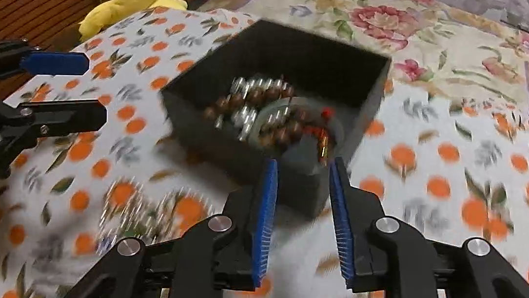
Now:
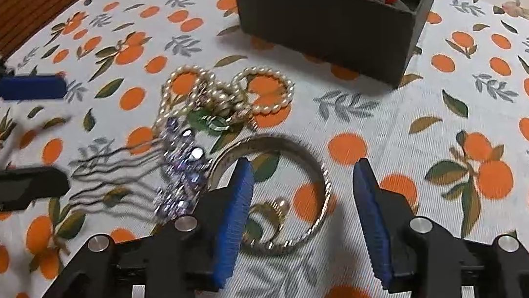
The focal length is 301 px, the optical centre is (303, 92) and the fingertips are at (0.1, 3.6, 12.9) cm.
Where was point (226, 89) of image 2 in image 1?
[154, 212]
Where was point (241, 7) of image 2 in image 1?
[174, 122]
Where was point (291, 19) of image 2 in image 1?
[213, 147]
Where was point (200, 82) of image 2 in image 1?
[134, 199]
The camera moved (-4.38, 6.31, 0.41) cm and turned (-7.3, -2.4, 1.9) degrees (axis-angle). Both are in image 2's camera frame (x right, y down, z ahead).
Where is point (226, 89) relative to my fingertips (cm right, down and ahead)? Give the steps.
Same point in image 1: (154, 212)
Lens distortion: too large to triangulate
Depth ~ 18.4 cm
Right of the camera = (x - centre x) * depth / focal length = (226 - 303) * 18.4 / 301 = -4.7 cm
Down from the camera = (y - centre y) * depth / focal length = (89 - 92) * 18.4 / 301 = -0.2 cm
From the fingertips = (right, down, depth) - fingertips = (-4.7, -0.2, 18.4) - (0.1, 3.6, 12.9) = (-4.8, -3.8, 5.5) cm
Between the fingers? no
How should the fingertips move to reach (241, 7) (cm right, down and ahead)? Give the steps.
Same point in image 1: (174, 122)
Lens distortion: too large to triangulate
Depth ~ 21.3 cm
Right of the camera ~ -4.6 cm
Down from the camera ~ -6.3 cm
From the fingertips = (right, down, depth) - fingertips = (-4.6, -6.3, 21.3) - (0.1, 3.6, 12.9) = (-4.7, -9.9, 8.4) cm
Between the fingers? no
